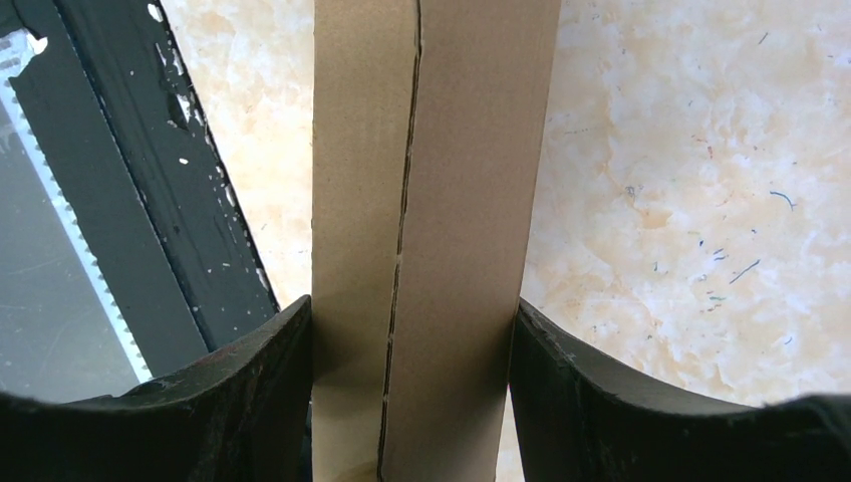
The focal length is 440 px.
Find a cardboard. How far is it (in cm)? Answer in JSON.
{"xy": [433, 65], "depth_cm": 9.9}
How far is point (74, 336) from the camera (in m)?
0.33
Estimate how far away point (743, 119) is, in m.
0.28
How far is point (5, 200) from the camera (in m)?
0.31
